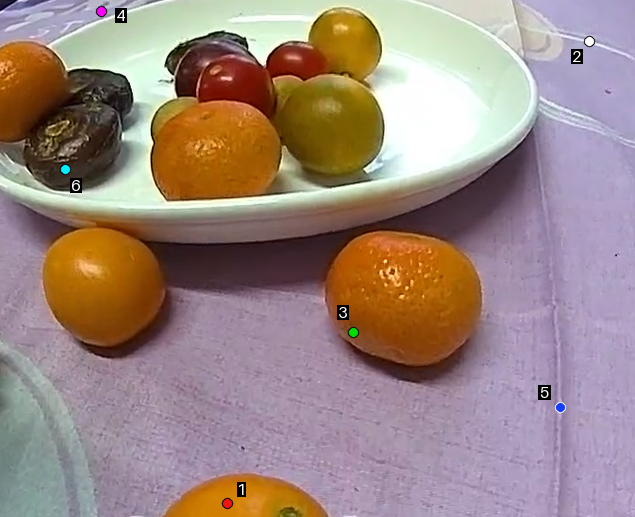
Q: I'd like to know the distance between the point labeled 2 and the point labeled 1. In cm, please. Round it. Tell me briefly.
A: Around 38 cm, point to point.
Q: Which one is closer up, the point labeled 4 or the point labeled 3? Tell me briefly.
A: The point labeled 3 sits closer.
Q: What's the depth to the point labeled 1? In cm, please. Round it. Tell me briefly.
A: It's 9 cm away.
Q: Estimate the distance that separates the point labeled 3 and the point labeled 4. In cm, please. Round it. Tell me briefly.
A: I get 39 cm.
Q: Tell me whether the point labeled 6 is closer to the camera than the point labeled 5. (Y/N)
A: N
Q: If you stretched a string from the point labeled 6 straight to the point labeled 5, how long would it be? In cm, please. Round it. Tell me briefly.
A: The distance is about 19 cm.
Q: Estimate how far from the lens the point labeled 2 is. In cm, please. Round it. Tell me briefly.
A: I'd say 35 cm.
